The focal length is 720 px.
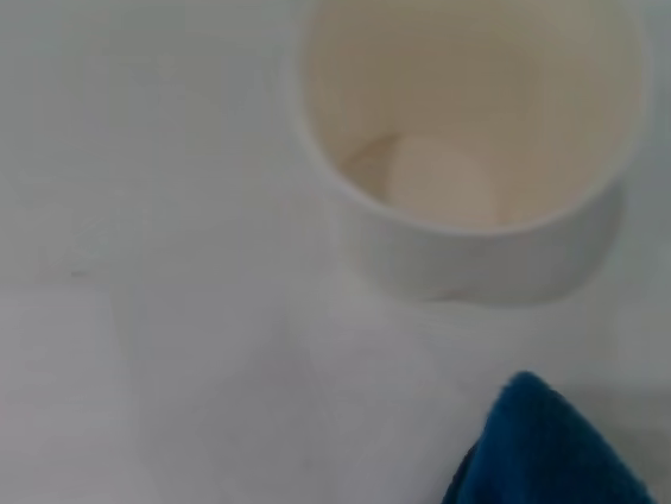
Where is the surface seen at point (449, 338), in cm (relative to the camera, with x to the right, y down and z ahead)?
(3.4, 2.6, 21.3)

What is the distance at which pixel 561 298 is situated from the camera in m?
0.217

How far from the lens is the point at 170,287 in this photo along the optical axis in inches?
8.50

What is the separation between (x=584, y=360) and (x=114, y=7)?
7.46 inches

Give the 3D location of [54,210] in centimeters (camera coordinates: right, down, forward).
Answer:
(-8.6, -1.2, 22.2)

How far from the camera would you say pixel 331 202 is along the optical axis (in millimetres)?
223

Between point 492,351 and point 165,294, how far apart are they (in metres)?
0.099

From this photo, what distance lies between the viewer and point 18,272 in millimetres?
216

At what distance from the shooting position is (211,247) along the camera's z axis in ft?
0.721

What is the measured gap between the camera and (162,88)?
0.236m

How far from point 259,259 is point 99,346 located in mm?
53

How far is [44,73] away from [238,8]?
0.066 metres

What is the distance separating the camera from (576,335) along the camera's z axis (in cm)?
21.4

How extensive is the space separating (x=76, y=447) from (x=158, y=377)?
0.028m

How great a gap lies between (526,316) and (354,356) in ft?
0.174

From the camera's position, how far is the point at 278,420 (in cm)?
20.5

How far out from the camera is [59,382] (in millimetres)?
206

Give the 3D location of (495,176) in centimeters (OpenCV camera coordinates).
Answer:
(4.9, -2.3, 22.0)
